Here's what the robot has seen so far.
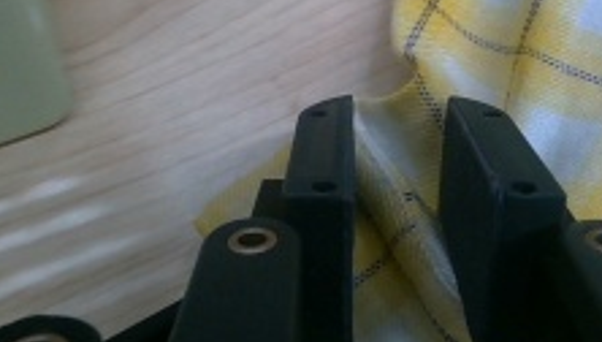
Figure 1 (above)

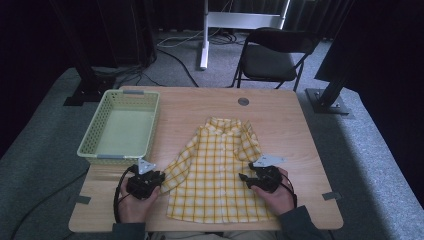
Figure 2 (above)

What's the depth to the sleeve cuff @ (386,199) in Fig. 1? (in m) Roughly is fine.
0.10 m
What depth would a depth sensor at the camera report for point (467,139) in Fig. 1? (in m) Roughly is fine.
0.09 m
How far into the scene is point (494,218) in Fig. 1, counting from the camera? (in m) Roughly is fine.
0.07 m
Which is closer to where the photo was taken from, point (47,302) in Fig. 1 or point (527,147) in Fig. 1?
point (527,147) in Fig. 1
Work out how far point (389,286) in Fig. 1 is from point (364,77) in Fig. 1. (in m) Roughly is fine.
0.05 m
